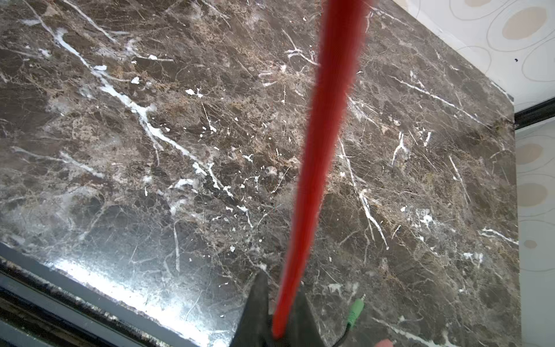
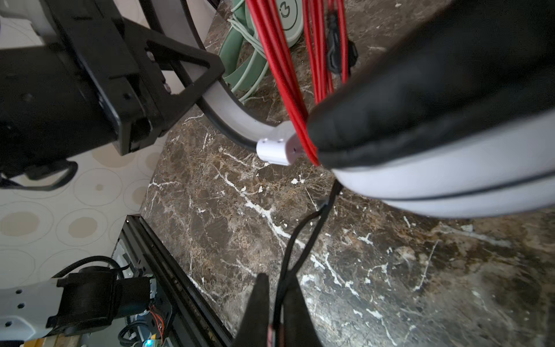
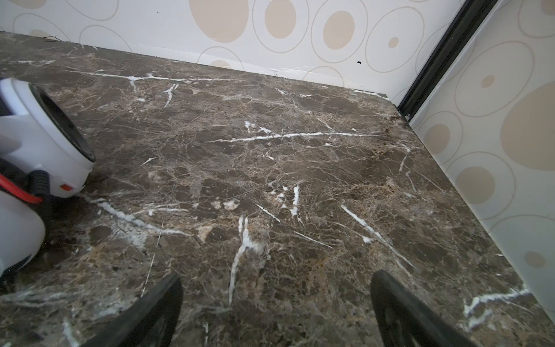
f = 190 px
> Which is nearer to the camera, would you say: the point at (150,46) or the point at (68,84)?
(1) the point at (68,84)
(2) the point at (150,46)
1
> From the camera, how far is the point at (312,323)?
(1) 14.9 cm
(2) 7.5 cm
1
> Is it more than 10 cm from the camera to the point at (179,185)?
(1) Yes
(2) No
1
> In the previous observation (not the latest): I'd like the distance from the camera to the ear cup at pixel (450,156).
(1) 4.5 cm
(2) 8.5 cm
1
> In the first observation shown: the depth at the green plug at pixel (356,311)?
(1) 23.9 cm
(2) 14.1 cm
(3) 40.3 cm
1
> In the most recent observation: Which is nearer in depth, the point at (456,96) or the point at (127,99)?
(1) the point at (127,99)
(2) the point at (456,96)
1
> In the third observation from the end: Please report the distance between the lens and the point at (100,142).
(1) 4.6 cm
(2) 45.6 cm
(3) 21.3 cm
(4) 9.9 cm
3
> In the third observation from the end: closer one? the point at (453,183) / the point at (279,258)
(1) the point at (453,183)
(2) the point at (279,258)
2
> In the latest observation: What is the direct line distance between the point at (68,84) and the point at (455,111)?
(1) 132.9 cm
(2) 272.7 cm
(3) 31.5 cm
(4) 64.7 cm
4
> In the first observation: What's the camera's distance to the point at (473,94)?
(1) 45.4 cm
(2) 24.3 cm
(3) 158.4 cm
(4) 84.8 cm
1
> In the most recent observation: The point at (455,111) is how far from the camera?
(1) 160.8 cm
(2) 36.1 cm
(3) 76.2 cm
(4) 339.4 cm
2
